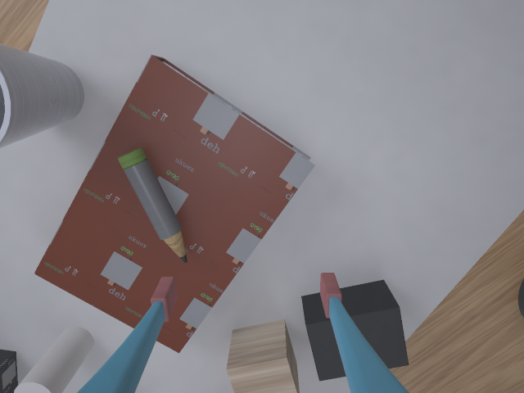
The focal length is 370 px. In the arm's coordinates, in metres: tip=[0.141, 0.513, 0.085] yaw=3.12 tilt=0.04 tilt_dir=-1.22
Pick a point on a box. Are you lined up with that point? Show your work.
Box: pixel (369, 318)
Going straight down, the gripper lands at: (256, 208)
Offset right in the image ≈ 0.084 m
Offset up in the image ≈ -0.087 m
Image right, in the arm's axes = (cos(yaw), sin(yaw)) = (cos(3.12), sin(3.12)) = (-1.000, 0.022)
Image up, in the arm's axes = (-sin(yaw), cos(yaw)) = (-0.022, -1.000)
Move = offset right × image right + offset up × image up = 0.084 × (-1.000, 0.022) + (-0.087) × (-0.022, -1.000) = (-0.082, 0.089) m
New position = tip + move = (0.141, 0.513) + (-0.082, 0.089) = (0.059, 0.602) m
Length of the move = √((-0.082)² + 0.089²) = 0.121 m
Lined up (within 0.02 m)? 0.121 ≥ 0.02, so no
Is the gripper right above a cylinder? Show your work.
Cylinder: pixel (58, 363)
Going straight down, the gripper lands at: (256, 208)
Offset right in the image ≈ -0.164 m
Offset up in the image ≈ -0.124 m
Image right, in the arm's axes = (cos(yaw), sin(yaw)) = (cos(3.12), sin(3.12)) = (-1.000, 0.022)
Image up, in the arm's axes = (-sin(yaw), cos(yaw)) = (-0.022, -1.000)
Move = offset right × image right + offset up × image up = -0.164 × (-1.000, 0.022) + (-0.124) × (-0.022, -1.000) = (0.167, 0.120) m
New position = tip + move = (0.141, 0.513) + (0.167, 0.120) = (0.308, 0.633) m
Length of the move = √(0.167² + 0.120²) = 0.206 m
Lined up (within 0.02 m)? 0.206 ≥ 0.02, so no
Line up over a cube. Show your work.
Cube: pixel (263, 359)
Going straight down, the gripper lands at: (256, 208)
Offset right in the image ≈ 0.002 m
Offset up in the image ≈ -0.120 m
Image right, in the arm's axes = (cos(yaw), sin(yaw)) = (cos(3.12), sin(3.12)) = (-1.000, 0.022)
Image up, in the arm's axes = (-sin(yaw), cos(yaw)) = (-0.022, -1.000)
Move = offset right × image right + offset up × image up = 0.002 × (-1.000, 0.022) + (-0.120) × (-0.022, -1.000) = (0.001, 0.120) m
New position = tip + move = (0.141, 0.513) + (0.001, 0.120) = (0.142, 0.633) m
Length of the move = √(0.001² + 0.120²) = 0.120 m
Lined up to begin with (within 0.02 m)? 0.120 ≥ 0.02, so no
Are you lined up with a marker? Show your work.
Marker: pixel (154, 200)
Going straight down, the gripper lands at: (256, 208)
Offset right in the image ≈ -0.068 m
Offset up in the image ≈ 0.014 m
Image right, in the arm's axes = (cos(yaw), sin(yaw)) = (cos(3.12), sin(3.12)) = (-1.000, 0.022)
Image up, in the arm's axes = (-sin(yaw), cos(yaw)) = (-0.022, -1.000)
Move = offset right × image right + offset up × image up = -0.068 × (-1.000, 0.022) + 0.014 × (-0.022, -1.000) = (0.068, -0.015) m
New position = tip + move = (0.141, 0.513) + (0.068, -0.015) = (0.209, 0.498) m
Length of the move = √(0.068² + (-0.015)²) = 0.070 m
Lined up (within 0.02 m)? 0.070 ≥ 0.02, so no
